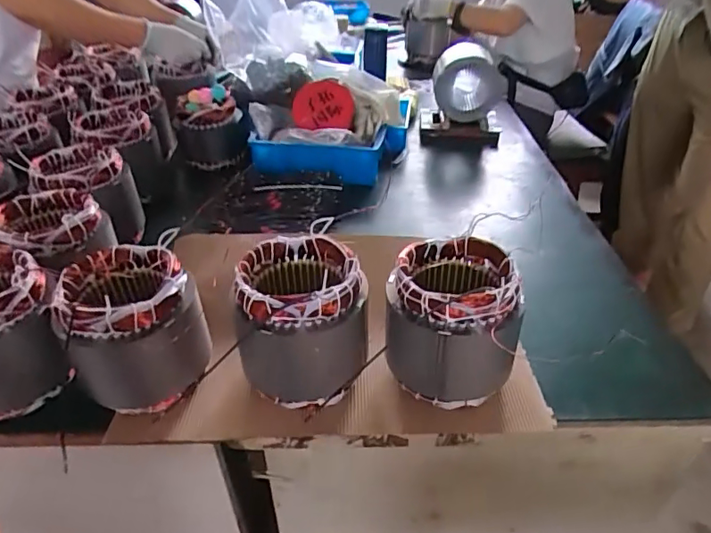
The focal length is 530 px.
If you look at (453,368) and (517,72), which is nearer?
(453,368)

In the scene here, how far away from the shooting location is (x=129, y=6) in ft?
4.472

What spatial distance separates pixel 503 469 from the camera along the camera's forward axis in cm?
67.6

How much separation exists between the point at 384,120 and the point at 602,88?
1550 mm

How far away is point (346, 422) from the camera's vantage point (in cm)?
62.4

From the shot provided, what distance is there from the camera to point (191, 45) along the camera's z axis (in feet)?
4.107

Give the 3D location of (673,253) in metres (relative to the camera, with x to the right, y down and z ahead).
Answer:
(1.041, -0.042, 1.720)

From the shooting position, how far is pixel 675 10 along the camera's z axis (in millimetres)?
1613

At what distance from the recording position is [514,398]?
63.3 cm

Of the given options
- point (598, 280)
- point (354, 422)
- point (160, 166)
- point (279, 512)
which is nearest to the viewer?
point (354, 422)

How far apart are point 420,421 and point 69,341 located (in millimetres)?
406

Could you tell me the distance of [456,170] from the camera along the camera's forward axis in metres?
1.332

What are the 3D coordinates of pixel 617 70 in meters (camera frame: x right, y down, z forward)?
(1.069, -0.798, 2.143)

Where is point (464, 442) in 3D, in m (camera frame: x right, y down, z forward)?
(0.131, 0.212, 0.634)

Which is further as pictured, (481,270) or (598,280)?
(598,280)

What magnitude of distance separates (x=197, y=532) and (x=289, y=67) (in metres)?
0.958

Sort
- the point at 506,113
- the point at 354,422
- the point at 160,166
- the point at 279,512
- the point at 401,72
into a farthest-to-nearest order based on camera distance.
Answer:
1. the point at 401,72
2. the point at 506,113
3. the point at 160,166
4. the point at 279,512
5. the point at 354,422

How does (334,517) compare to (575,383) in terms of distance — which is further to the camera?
(334,517)

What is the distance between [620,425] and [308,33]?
142.3cm

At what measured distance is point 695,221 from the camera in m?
1.599

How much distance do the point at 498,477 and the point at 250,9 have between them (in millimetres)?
1189

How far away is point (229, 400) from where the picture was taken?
0.630 metres

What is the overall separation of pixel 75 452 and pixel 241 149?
732mm
